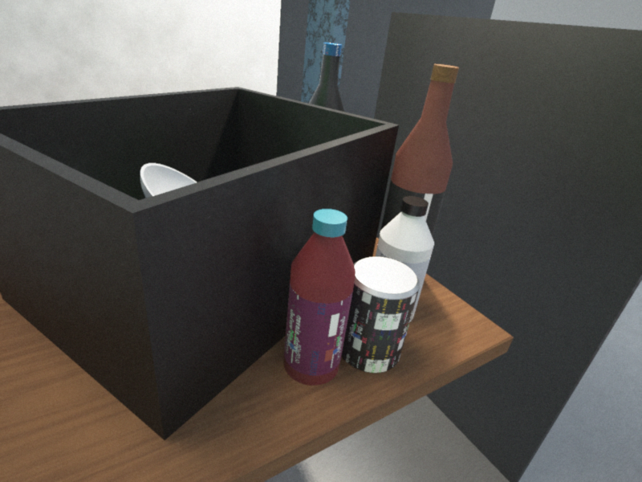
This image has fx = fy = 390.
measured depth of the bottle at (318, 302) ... 359 mm.
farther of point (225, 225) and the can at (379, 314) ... The can at (379, 314).
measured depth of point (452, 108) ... 949 mm.
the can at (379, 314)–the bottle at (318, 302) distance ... 70 mm.
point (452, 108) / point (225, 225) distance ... 809 mm.
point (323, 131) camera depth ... 594 mm.
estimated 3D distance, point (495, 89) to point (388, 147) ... 468 mm.
